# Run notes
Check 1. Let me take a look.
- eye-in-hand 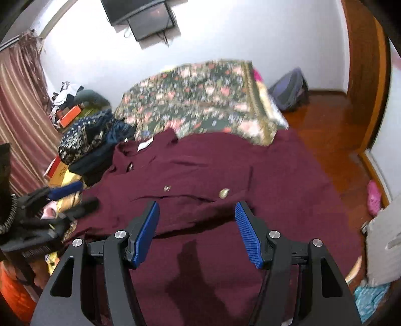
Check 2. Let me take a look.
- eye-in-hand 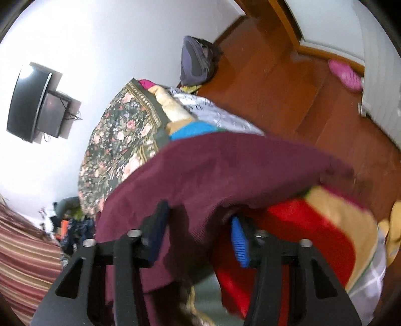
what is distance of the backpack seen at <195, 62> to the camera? 107.2 cm
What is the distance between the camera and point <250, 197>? 10.3 cm
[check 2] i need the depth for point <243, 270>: 9.1 cm
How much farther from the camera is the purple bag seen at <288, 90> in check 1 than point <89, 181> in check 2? 35.7 cm
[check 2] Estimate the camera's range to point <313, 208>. 10.0 cm
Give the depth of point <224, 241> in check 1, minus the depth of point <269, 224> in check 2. 4.1 cm
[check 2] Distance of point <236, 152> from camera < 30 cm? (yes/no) yes
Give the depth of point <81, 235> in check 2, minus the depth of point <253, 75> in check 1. -20.9 cm
